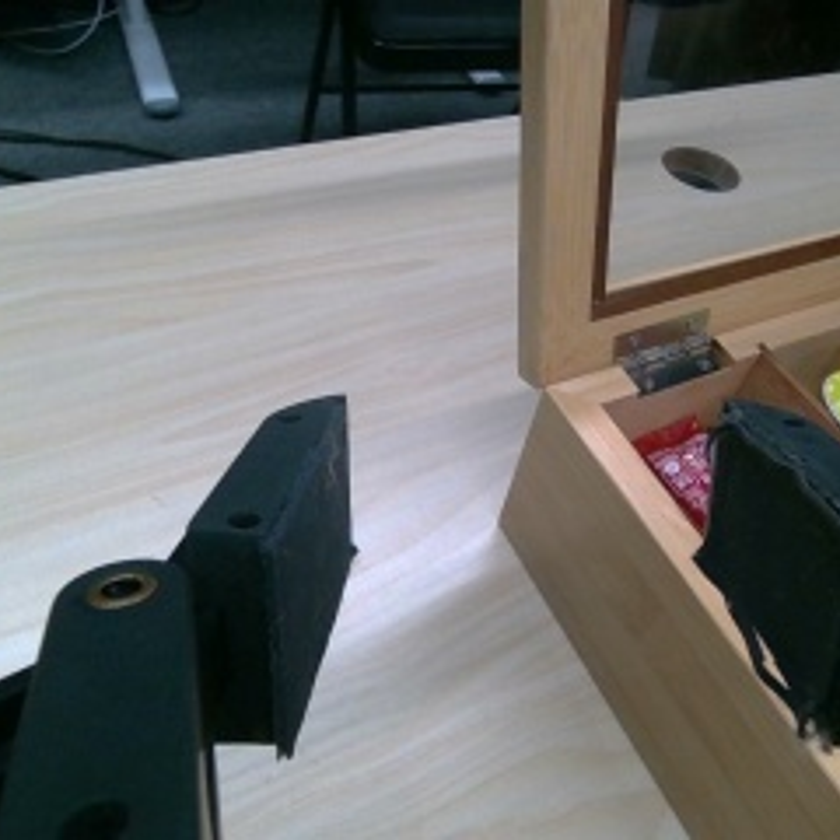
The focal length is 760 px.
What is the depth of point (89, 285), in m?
0.32
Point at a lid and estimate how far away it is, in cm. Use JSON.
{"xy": [775, 141], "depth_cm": 24.1}
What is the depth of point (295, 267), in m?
0.35
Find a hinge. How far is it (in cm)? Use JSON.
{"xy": [666, 351], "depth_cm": 24.1}
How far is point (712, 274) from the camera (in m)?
0.25
